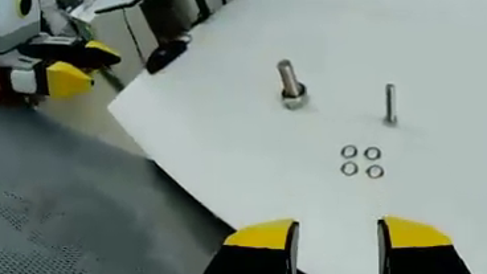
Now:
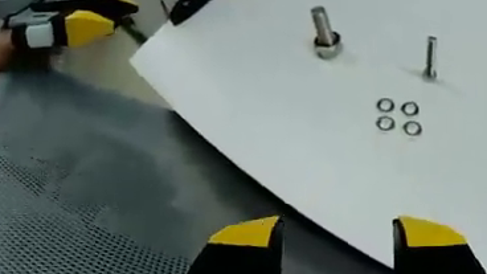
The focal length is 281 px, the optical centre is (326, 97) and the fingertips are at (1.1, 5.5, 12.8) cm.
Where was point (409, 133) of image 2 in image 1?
[372, 176]
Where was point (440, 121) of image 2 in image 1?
[403, 162]
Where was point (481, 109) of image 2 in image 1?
[442, 148]
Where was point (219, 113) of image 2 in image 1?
[193, 161]
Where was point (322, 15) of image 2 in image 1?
[288, 68]
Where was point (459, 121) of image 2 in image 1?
[421, 161]
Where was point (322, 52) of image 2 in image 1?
[289, 103]
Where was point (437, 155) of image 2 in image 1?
[403, 193]
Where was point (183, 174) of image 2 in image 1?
[161, 221]
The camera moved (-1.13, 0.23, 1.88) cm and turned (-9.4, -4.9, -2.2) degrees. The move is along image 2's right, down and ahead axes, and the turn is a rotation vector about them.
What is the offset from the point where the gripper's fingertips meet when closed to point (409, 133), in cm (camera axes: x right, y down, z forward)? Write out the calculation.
Match in image 1: (372, 176)
Lens distortion: small
With the camera's turn undone = (372, 176) rotated by (9.4, 4.9, 2.2) degrees = (393, 131)
Disparity in x = 393 - 409 = -16 px
Pixels from centre = 393 - 326 = 67 px
Depth = (focal length * move right - pixels from centre * move ahead) / disparity = (281 * (-1.13) - 67 * 1.88) / (-16) = (-317.53 - 125.96) / (-16) = -443.49 / (-16) = 27.7 cm
Right of the camera ≈ 8.5 cm
Down from the camera ≈ 3.7 cm
Offset = (right, down, depth) - fingertips = (8.5, 3.7, 27.7) - (1.1, 5.5, 12.8) = (7.4, -1.8, 14.9) cm
Between the fingers? no
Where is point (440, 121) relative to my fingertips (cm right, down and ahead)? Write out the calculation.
Match in image 1: (403, 162)
Lens distortion: too large to triangulate
Estimated depth ≈ 27.1 cm
Right of the camera ≈ 11.6 cm
Down from the camera ≈ 2.4 cm
Offset = (right, down, depth) - fingertips = (11.6, 2.4, 27.1) - (1.1, 5.5, 12.8) = (10.5, -3.1, 14.3) cm
Between the fingers? no
